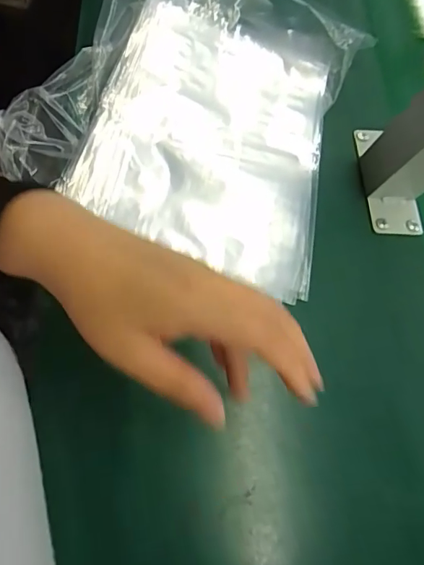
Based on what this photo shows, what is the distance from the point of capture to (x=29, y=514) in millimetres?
211

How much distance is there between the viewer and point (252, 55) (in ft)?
1.374

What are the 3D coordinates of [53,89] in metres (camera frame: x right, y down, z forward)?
(-0.135, -0.165, 0.347)

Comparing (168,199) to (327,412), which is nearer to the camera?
(168,199)

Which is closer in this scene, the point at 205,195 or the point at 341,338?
the point at 205,195

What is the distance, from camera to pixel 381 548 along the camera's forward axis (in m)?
0.388

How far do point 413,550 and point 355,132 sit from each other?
324 mm

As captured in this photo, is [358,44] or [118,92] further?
[358,44]

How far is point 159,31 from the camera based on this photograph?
1.260ft

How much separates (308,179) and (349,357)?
0.158 metres

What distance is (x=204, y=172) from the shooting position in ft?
1.189

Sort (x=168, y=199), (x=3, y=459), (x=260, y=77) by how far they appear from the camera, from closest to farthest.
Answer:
(x=3, y=459) → (x=168, y=199) → (x=260, y=77)

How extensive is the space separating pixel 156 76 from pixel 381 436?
354mm

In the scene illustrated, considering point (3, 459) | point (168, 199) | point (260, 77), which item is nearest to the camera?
point (3, 459)

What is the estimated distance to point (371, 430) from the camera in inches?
16.61

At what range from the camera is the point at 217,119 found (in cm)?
38.5

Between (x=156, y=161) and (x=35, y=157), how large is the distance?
10.0 cm

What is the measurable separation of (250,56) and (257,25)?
0.039 metres

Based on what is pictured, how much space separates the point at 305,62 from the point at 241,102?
0.082 metres

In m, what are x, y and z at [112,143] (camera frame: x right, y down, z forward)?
(-0.081, -0.115, 0.345)

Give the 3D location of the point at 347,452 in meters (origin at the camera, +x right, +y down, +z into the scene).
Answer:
(0.104, 0.132, 0.418)

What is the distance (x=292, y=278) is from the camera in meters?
0.358

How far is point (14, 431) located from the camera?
0.214m
